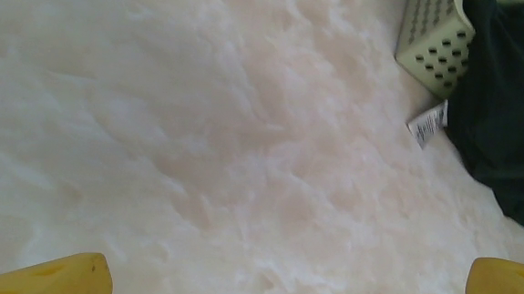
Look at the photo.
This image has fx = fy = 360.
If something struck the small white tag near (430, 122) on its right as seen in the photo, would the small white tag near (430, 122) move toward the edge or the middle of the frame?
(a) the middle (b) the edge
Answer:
(a)
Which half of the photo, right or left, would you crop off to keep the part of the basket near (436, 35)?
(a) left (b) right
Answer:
(a)
